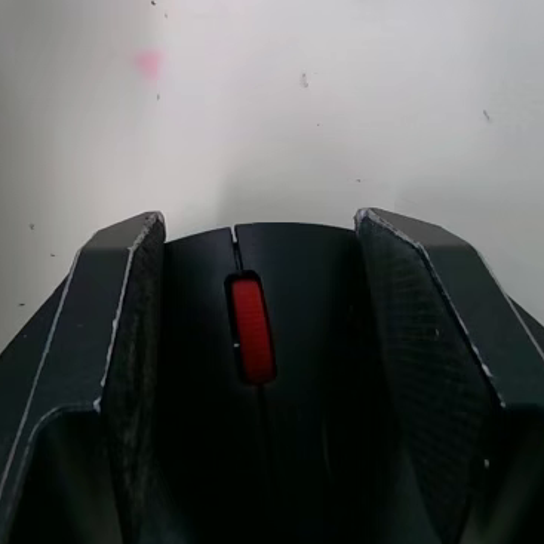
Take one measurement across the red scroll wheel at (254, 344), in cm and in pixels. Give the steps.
Actual size ≈ 1.6 cm
Endpoints: (244, 278), (261, 384)
Size in pixels = √((261 - 244)² + (384 - 278)²) = 107 px
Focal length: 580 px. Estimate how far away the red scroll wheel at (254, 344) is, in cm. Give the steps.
Distance = focal length · actual size / size in pixels = 580 · 1.6 / 107 = 8.7 cm
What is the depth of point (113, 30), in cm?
12.7
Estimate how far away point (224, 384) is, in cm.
8.6
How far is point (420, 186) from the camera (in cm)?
11.7
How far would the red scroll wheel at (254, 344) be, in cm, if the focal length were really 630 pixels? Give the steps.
Distance = focal length · actual size / size in pixels = 630 · 1.6 / 107 = 9.4 cm
